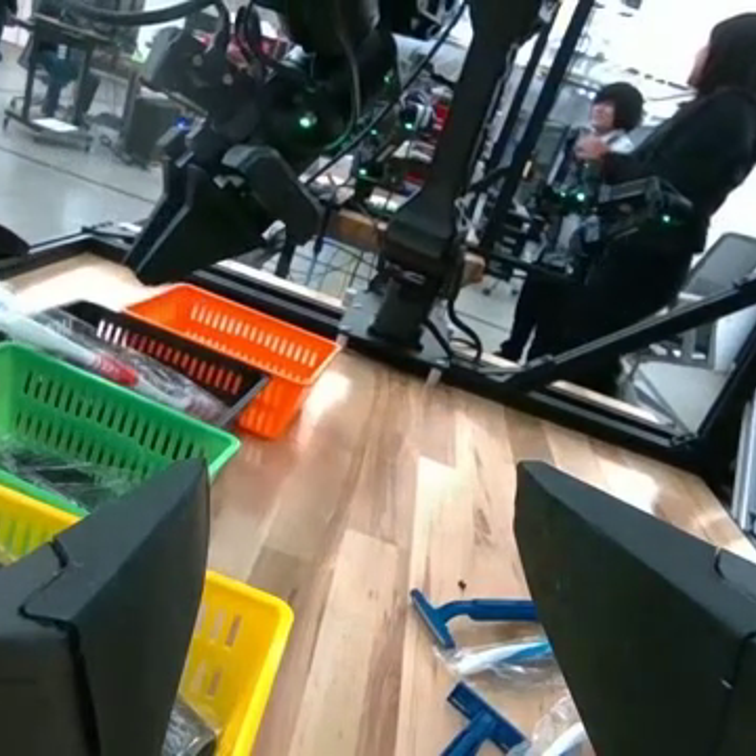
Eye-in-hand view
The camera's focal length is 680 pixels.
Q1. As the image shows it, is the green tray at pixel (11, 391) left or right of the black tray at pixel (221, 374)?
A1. left

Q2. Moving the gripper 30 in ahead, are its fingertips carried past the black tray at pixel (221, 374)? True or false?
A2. True

